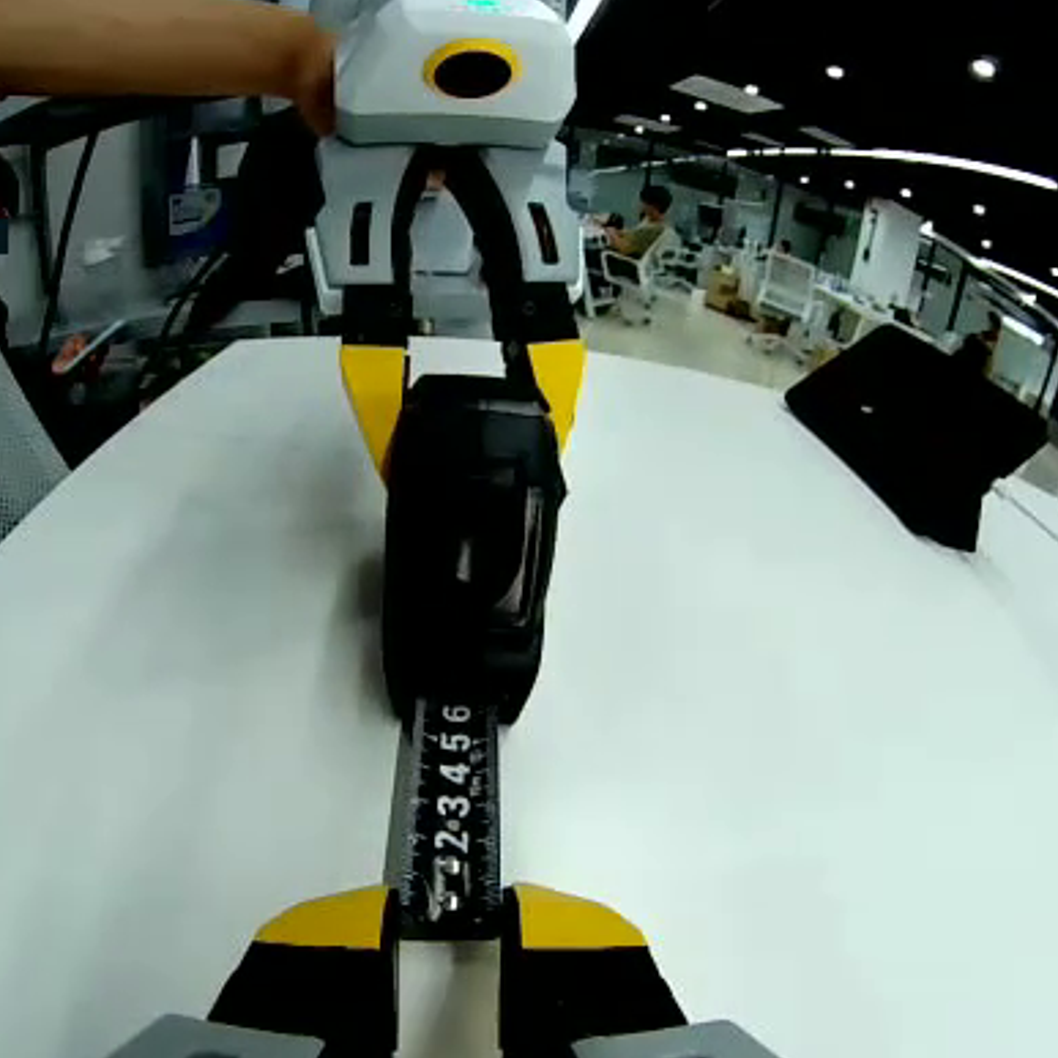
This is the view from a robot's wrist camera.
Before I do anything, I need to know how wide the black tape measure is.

2.1 cm.

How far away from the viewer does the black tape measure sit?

12.0 cm.

